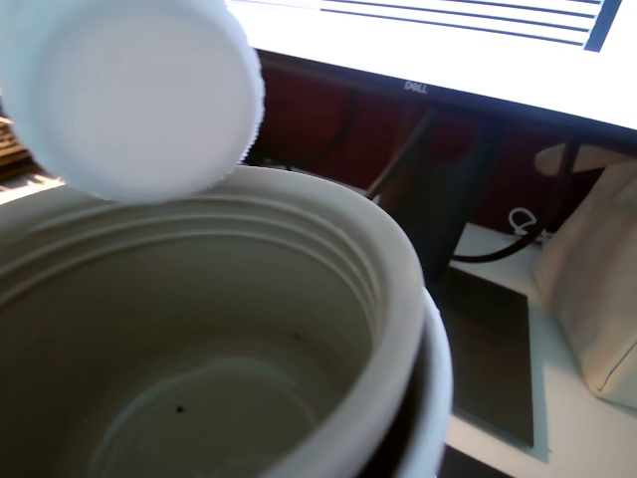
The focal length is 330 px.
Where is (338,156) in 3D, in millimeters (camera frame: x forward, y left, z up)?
(511, -26, 139)

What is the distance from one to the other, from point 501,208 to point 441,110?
312 mm

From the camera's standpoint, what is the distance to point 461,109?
0.603 feet

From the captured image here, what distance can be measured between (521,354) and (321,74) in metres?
0.242

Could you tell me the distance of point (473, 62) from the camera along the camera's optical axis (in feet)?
0.566

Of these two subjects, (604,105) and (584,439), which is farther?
(584,439)

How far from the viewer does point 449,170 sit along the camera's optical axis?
25.5cm

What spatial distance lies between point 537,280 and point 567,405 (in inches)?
6.29

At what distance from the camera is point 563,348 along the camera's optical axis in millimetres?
258

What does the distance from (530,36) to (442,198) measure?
0.125 metres

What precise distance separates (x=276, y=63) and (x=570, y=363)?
1.019ft

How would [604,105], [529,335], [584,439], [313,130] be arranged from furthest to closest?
1. [313,130]
2. [529,335]
3. [584,439]
4. [604,105]

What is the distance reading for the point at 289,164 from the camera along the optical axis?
21.49 inches

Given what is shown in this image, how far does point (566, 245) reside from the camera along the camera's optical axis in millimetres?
310

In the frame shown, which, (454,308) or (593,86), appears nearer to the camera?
(593,86)

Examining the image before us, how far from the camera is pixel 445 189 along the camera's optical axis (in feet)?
0.854

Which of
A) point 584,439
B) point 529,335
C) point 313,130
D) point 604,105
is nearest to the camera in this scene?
point 604,105

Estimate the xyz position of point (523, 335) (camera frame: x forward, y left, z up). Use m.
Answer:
(0.257, -0.157, -0.069)

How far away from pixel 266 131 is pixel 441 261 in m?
0.382

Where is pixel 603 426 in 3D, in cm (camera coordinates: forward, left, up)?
(19.7, -17.3, -11.1)

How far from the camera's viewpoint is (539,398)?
211 millimetres

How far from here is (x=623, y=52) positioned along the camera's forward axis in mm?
140

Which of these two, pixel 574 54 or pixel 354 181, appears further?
pixel 354 181
